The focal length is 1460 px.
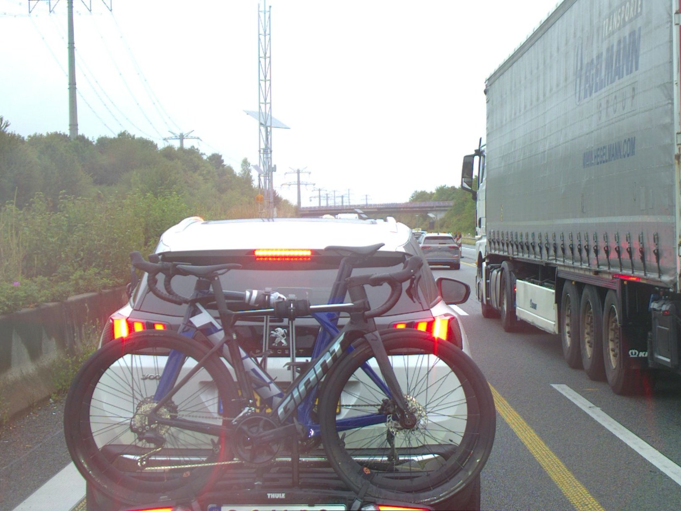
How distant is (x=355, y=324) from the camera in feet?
18.9

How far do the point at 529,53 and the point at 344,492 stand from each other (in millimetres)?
14721

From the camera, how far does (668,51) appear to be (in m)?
10.8

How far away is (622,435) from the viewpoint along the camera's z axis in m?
10.8

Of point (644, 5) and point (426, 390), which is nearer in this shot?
point (426, 390)

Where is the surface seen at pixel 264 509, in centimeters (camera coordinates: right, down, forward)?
(-29, 94, 546)

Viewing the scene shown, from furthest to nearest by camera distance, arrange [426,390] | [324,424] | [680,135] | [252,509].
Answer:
[680,135] → [426,390] → [324,424] → [252,509]

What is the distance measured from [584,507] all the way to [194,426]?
9.28 ft

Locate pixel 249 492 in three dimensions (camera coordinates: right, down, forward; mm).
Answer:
(-364, 939, 5823)

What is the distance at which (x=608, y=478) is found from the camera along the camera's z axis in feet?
29.5

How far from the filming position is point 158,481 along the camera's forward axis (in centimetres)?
554

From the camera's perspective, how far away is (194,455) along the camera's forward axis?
615 centimetres

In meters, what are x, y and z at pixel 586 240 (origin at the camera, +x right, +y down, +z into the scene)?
(2.50, -0.15, 14.75)

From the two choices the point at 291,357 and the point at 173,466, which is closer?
the point at 173,466

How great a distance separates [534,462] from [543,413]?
2582 mm

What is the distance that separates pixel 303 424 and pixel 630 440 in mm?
5466

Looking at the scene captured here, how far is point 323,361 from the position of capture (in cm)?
586

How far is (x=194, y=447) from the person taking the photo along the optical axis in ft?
20.4

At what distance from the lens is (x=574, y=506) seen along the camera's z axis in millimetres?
8049

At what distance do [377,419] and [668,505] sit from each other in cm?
280

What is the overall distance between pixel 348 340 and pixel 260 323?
365mm

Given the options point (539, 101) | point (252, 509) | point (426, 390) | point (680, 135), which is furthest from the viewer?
point (539, 101)

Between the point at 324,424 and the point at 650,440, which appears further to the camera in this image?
the point at 650,440
